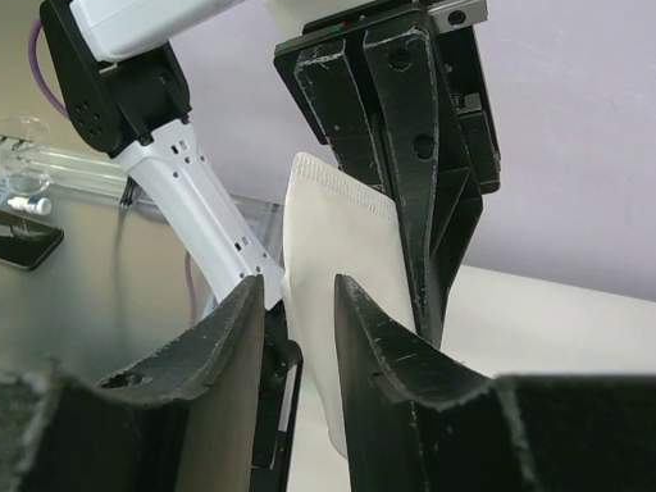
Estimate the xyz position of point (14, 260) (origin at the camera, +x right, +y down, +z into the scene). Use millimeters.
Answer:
(-405, 19, 625)

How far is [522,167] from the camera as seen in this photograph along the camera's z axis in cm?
72.2

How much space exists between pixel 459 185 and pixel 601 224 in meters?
0.66

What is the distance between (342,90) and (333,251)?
0.06 metres

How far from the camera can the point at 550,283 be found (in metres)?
0.80

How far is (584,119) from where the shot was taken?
663 mm

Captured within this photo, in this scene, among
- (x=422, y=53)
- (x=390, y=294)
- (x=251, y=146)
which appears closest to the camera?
(x=422, y=53)

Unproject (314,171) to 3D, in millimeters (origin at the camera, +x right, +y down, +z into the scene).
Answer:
(-4, -24, 160)

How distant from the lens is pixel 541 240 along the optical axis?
31.69 inches

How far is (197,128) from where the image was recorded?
2.392 ft

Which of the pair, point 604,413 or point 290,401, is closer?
point 604,413

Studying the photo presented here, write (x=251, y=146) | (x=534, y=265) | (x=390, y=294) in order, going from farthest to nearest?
(x=534, y=265) → (x=251, y=146) → (x=390, y=294)

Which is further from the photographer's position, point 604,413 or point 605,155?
point 605,155

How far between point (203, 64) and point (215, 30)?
5.3 cm

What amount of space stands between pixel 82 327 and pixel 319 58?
529mm

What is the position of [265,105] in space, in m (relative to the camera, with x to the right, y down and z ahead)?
(-0.087, -0.197, 0.693)

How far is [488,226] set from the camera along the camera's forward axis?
0.80 m

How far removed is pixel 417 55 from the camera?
16.8 centimetres

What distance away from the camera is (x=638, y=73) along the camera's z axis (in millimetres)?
616

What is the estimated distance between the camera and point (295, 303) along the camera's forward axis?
15.8 centimetres

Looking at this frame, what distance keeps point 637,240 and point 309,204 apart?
789 millimetres

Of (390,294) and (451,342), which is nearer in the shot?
(390,294)

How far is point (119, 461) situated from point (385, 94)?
0.16m
